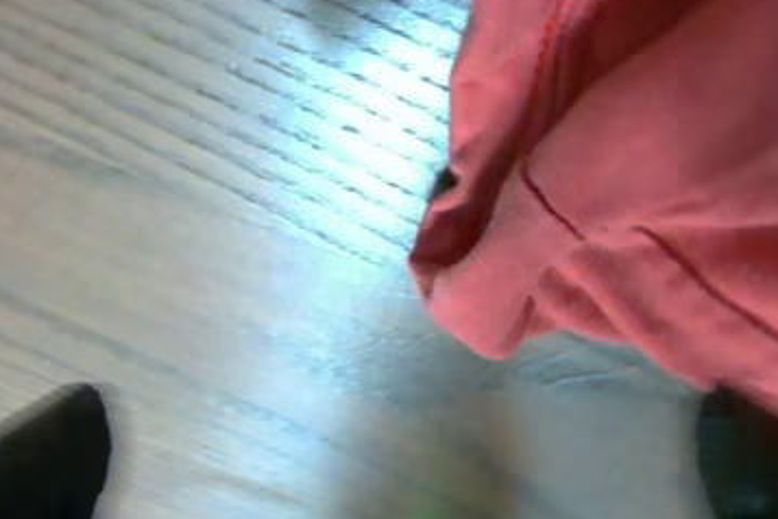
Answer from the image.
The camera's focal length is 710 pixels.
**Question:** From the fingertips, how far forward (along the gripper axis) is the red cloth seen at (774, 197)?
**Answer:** 29 millimetres

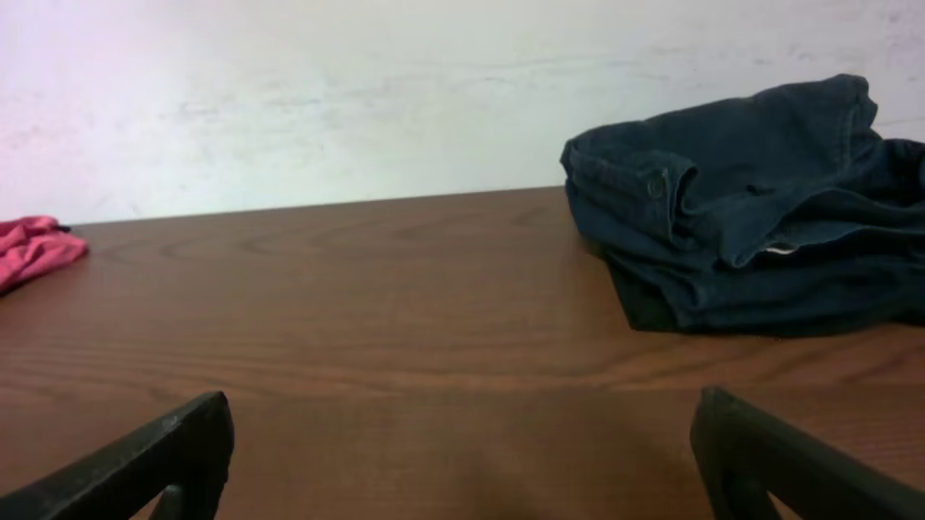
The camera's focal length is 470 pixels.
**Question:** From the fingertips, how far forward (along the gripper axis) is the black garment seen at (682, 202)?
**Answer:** 231 millimetres

